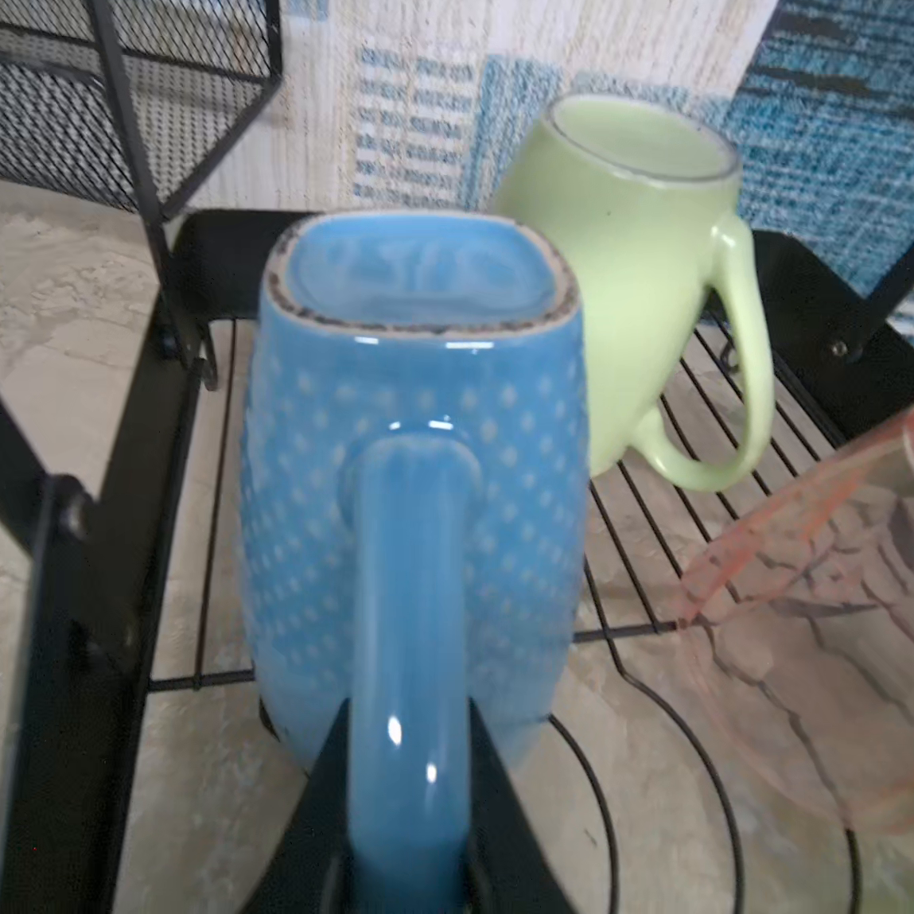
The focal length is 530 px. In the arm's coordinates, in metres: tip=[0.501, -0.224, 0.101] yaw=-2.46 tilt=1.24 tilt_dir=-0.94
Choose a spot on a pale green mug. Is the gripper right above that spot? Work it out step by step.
Pale green mug: at (620, 183)
Where the gripper would land: (373, 815)
Error right in the image ~ 0.045 m
Error up in the image ~ 0.101 m
Image right, in the arm's axes = (cos(yaw), sin(yaw)) = (cos(-2.46), sin(-2.46)) = (-0.777, -0.630)
Image up, in the arm's axes = (-sin(yaw), cos(yaw)) = (0.630, -0.777)
Move = error right * image right + error up * image up = 0.045 * (-0.777, -0.630) + 0.101 * (0.630, -0.777) = (0.029, -0.107) m
New position = tip + move = (0.501, -0.224) + (0.029, -0.107) = (0.530, -0.331) m
Distance to move = sqrt(0.029**2 + (-0.107)**2) = 0.111 m
Lined up (within 0.02 m)? 0.111 >= 0.02, so no
